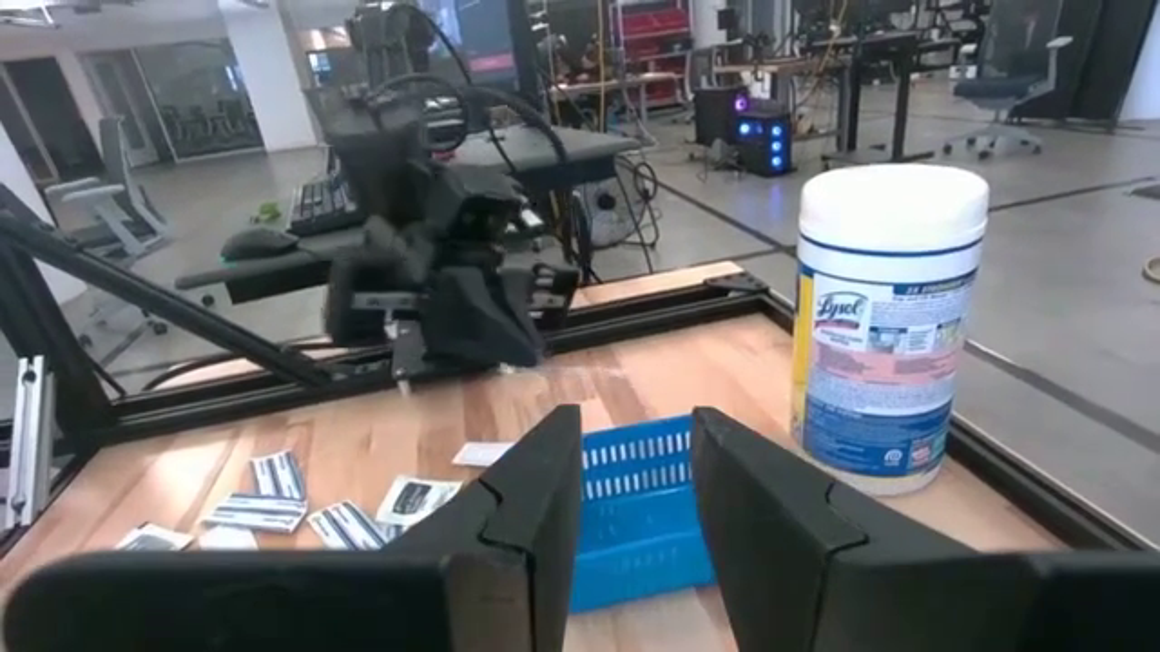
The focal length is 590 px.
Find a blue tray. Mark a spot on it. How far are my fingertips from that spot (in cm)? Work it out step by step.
Where the fingertips would meet: pixel (636, 427), depth ≈ 10.9 cm
Blue tray: pixel (642, 555), depth ≈ 34.1 cm
Forward = object depth - fingertip depth = 34.1 - 10.9 = 23.2 cm
Right of the fingertips ≈ 2.6 cm
Down from the fingertips ≈ 11.4 cm
Distance = √(forward² + right² + down²) = √(23.2² + 2.6² + 11.4²) = 26.0 cm
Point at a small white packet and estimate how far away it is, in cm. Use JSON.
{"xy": [477, 451], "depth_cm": 52.0}
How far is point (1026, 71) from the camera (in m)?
4.834
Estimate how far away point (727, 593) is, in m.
0.087
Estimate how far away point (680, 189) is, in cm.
483.6
